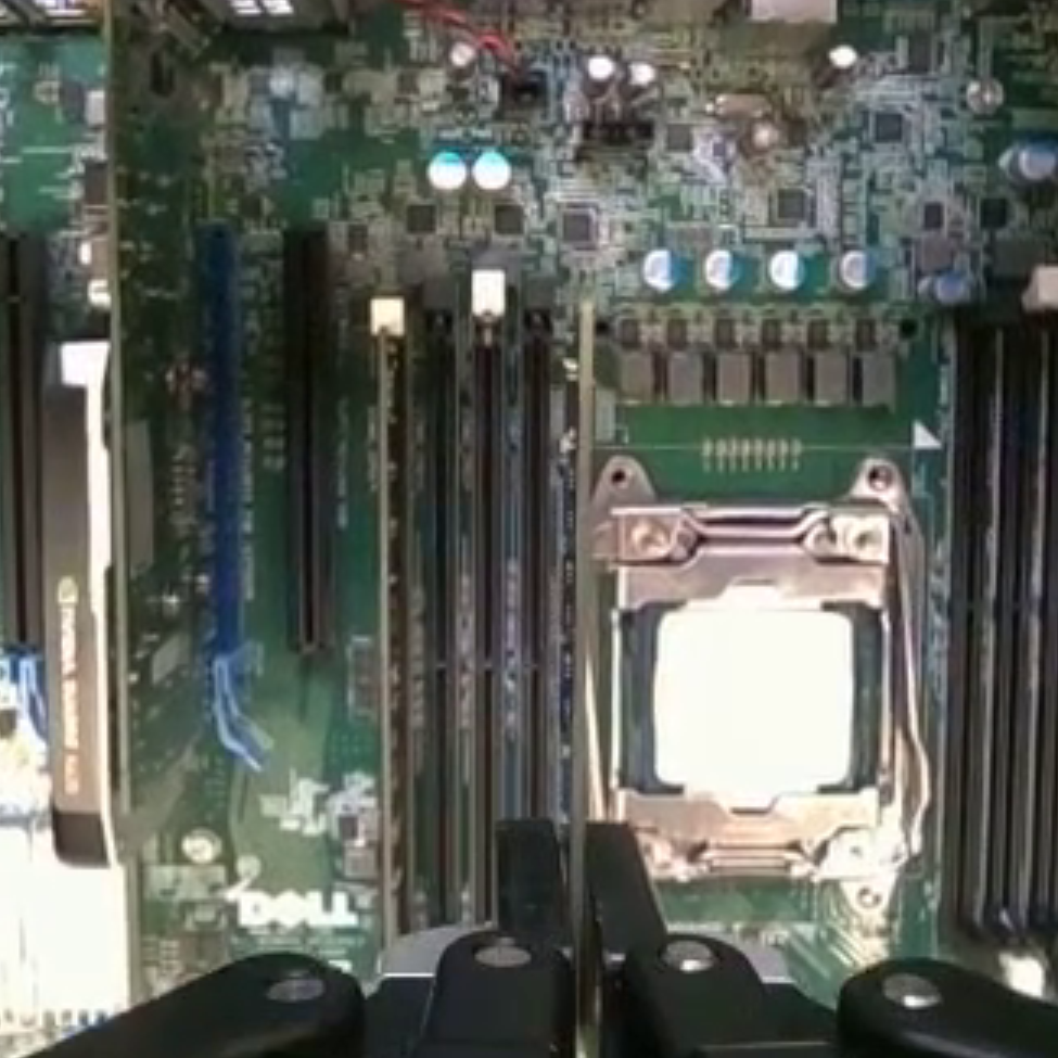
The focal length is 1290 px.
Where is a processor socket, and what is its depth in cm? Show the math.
Location: (766, 737)
Edges: (756, 506), (762, 871)
Span in the image = √((762 - 756)² + (871 - 506)²) = 365 px
Physical span ≈ 8.0 cm
Depth = focal length · physical span / span in the image = 1290 · 8.0 / 365 = 28.3 cm
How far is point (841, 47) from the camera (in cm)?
26.2
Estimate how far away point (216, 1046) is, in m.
0.091
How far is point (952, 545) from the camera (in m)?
0.280
